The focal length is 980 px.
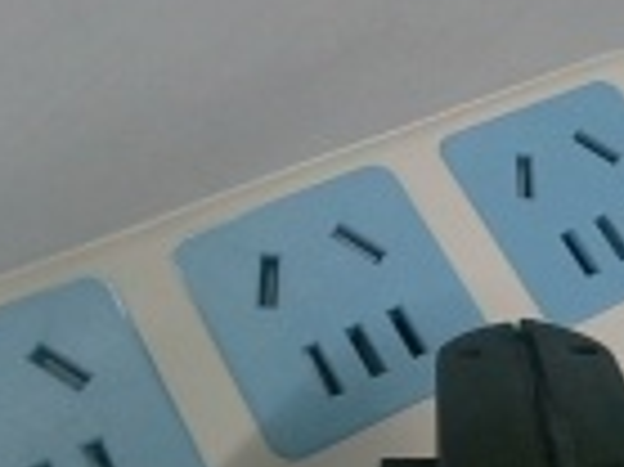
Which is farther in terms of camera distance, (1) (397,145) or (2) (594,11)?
(2) (594,11)

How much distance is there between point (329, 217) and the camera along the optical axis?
0.137 meters

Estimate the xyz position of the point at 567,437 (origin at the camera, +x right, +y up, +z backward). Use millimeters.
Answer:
(22, -18, -81)

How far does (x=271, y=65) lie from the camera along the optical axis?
0.623 feet

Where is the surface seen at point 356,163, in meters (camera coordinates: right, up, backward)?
(0.007, 0.010, -0.143)

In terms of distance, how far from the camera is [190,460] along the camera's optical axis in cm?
11.8

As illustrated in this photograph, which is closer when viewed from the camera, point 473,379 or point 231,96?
point 473,379

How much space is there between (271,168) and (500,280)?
5.7 centimetres

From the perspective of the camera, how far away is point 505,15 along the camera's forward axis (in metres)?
0.202

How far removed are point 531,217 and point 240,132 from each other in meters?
0.062

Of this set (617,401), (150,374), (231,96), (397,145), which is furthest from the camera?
(231,96)

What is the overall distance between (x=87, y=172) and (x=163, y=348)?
58 mm

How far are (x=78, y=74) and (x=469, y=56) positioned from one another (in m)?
0.074

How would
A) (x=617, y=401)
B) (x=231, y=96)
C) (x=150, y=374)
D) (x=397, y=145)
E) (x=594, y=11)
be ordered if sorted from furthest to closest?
1. (x=594, y=11)
2. (x=231, y=96)
3. (x=397, y=145)
4. (x=150, y=374)
5. (x=617, y=401)

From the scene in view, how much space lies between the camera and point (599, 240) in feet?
0.461

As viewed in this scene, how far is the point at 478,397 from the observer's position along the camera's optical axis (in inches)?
3.49

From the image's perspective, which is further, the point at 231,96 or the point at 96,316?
the point at 231,96

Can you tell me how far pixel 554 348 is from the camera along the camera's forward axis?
9.6cm

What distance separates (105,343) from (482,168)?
0.195 ft

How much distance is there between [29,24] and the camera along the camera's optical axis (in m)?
0.189

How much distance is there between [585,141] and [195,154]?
69mm

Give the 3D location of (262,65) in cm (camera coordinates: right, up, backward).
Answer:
(-0.8, 3.1, -19.0)

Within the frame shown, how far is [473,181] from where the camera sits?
0.143 metres
